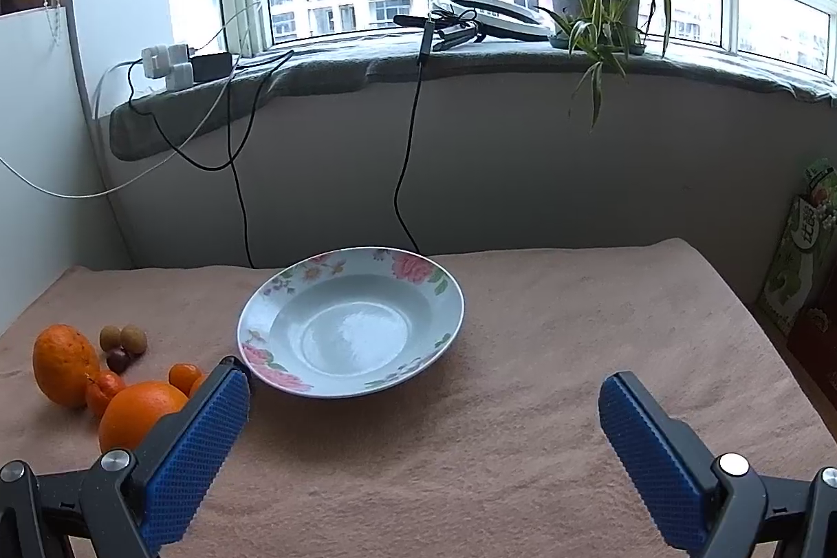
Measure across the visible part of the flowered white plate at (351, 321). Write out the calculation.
True span: about 17.6 cm
Edge pixels: (238, 345), (463, 300)
Span in the image = sqrt((463 - 238)^2 + (345 - 300)^2) = 229 px
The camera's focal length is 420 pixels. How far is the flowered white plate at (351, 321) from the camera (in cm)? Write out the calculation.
Distance from the camera = focal length * true span / span in the image = 420 * 17.6 / 229 = 32.3 cm
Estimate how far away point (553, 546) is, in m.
0.17
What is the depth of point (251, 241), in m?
0.58
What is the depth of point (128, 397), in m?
0.21
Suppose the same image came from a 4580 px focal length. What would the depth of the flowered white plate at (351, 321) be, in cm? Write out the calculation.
Distance from the camera = focal length * true span / span in the image = 4580 * 17.6 / 229 = 352.0 cm
